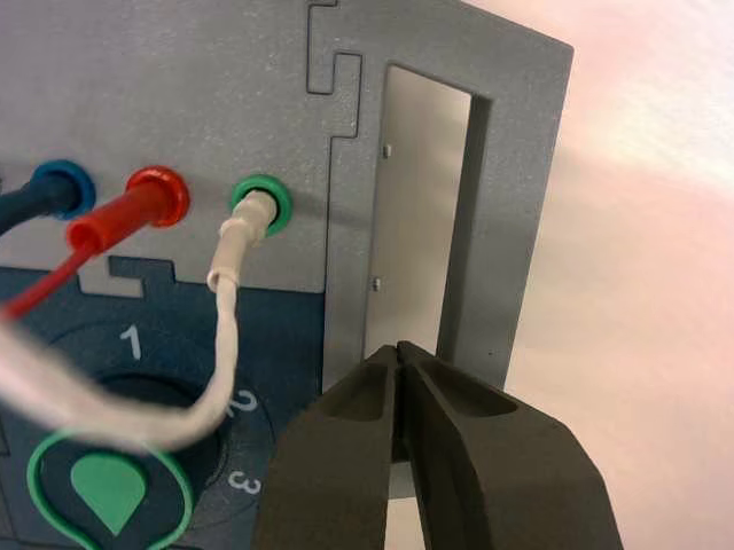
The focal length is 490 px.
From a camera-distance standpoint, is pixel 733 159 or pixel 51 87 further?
pixel 733 159

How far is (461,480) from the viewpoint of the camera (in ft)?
0.26

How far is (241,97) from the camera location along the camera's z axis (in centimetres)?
10.7

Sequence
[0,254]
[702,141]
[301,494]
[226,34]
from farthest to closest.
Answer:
1. [702,141]
2. [0,254]
3. [226,34]
4. [301,494]

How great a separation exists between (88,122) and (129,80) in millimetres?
14

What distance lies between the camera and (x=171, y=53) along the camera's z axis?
0.341 feet

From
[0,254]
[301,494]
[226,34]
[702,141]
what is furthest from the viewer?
[702,141]

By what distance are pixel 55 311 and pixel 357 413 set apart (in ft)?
0.29

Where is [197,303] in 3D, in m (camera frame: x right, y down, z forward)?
(-0.043, 0.007, 0.123)

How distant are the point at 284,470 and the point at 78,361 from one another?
0.296ft

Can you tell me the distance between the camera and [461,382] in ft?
0.34

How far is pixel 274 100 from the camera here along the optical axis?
10.6 cm

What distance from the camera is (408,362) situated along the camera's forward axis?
0.12 meters

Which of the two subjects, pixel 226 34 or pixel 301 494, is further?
pixel 226 34

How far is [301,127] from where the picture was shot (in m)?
0.11

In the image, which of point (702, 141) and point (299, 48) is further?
point (702, 141)

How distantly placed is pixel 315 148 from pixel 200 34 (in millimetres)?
33

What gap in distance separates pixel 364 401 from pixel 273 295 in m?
0.04

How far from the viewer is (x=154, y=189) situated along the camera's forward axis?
110 millimetres

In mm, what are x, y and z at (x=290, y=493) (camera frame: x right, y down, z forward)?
(-11, 31, 70)

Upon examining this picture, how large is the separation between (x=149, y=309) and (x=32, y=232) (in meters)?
0.03

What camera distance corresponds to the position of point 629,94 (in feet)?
0.53

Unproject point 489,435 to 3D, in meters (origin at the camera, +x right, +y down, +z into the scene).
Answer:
(0.020, 0.027, 0.080)
